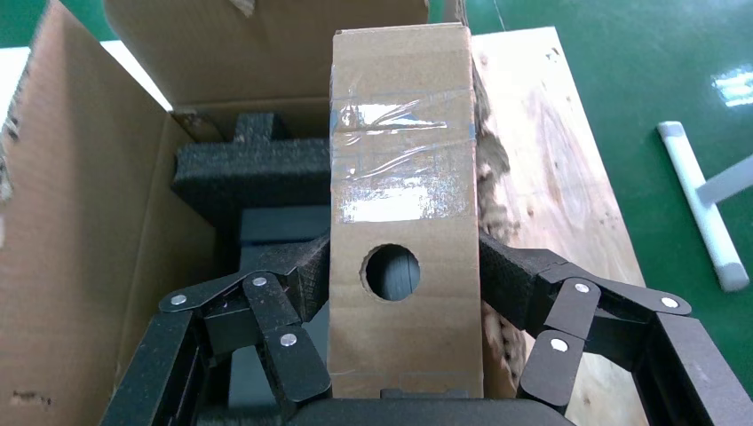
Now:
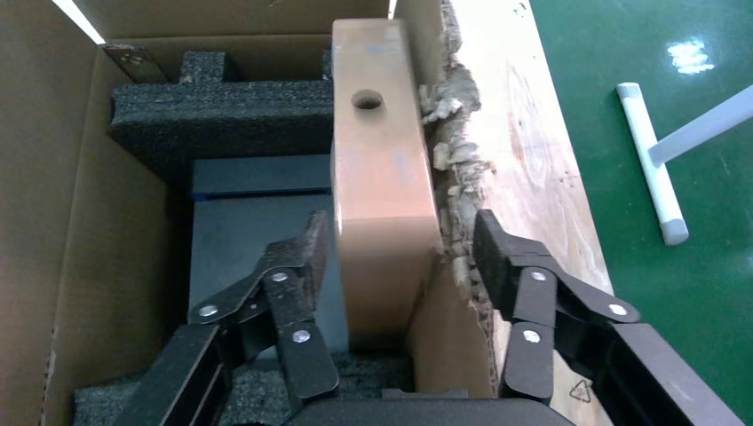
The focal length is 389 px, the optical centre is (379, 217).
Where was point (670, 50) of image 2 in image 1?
[714, 87]
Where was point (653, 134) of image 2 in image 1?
[701, 173]
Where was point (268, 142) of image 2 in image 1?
[310, 193]
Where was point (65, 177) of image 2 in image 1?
[133, 228]
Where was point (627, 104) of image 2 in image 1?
[670, 143]
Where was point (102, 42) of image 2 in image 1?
[170, 108]
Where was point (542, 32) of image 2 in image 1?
[576, 74]
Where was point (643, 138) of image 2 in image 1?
[689, 177]
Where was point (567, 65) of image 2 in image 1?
[604, 105]
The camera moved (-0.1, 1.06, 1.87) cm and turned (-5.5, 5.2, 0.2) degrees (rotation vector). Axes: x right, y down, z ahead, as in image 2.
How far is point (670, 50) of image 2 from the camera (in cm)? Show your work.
In image 1: (714, 87)
Lens distortion: small
With the camera's turn undone = (714, 87) rotated by (5.5, -5.2, -0.2) degrees = (667, 54)
Disparity in y = 54 - 50 = 4 px, too small to triangulate
Estimated depth ≈ 141.0 cm
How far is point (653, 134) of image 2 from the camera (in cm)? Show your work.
In image 1: (701, 173)
Lens distortion: small
With the camera's turn undone = (701, 173) rotated by (5.5, -5.2, -0.2) degrees = (650, 138)
Disparity in y = 138 - 134 = 4 px, too small to triangulate
Estimated depth ≈ 130.3 cm
